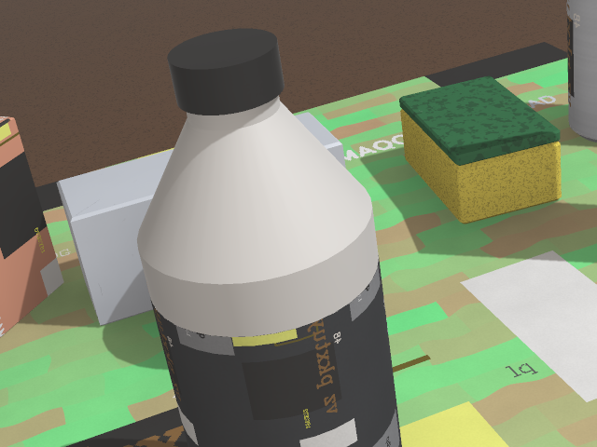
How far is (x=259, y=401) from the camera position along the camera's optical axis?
0.294 metres

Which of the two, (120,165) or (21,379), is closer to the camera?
(21,379)

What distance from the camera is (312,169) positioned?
283 mm

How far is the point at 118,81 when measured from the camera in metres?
2.915

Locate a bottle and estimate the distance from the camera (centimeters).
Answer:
[264, 265], 27.4 centimeters

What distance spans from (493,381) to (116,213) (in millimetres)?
181

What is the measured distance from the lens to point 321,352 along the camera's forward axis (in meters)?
0.289

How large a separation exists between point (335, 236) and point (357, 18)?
288.9 centimetres

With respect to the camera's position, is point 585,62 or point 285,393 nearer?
point 285,393

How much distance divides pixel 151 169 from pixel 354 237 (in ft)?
0.739

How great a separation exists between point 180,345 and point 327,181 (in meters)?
0.063

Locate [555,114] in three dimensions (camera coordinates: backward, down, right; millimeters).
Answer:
(-619, -66, 154)

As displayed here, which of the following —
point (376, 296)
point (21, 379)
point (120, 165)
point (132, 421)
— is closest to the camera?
point (376, 296)

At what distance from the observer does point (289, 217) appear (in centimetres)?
27.6

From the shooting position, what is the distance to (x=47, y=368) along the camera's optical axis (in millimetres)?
465

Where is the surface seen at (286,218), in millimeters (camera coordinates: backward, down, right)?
(-276, -1, -3)

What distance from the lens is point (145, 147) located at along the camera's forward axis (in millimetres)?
2489

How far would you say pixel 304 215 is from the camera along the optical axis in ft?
0.911
